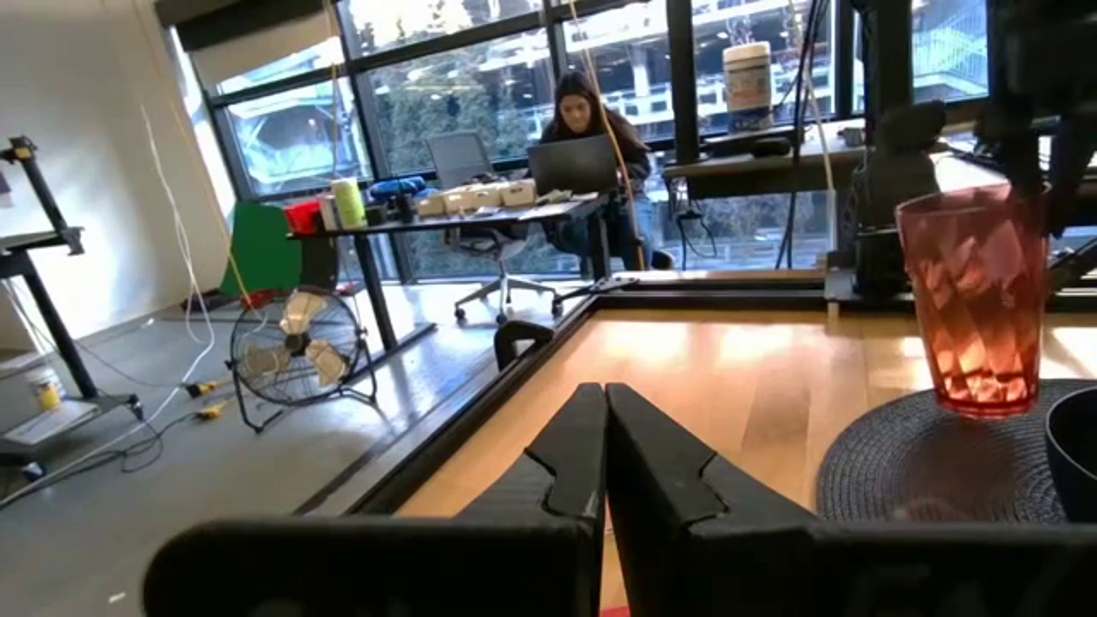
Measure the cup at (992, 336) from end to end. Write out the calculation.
Physical size: about 17.2 cm
Edge pixels: (963, 190), (1008, 415)
Size in the image = sqrt((1008 - 963)^2 + (415 - 190)^2) = 229 px
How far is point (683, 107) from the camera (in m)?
1.025
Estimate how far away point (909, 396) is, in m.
0.477
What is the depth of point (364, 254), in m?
2.838
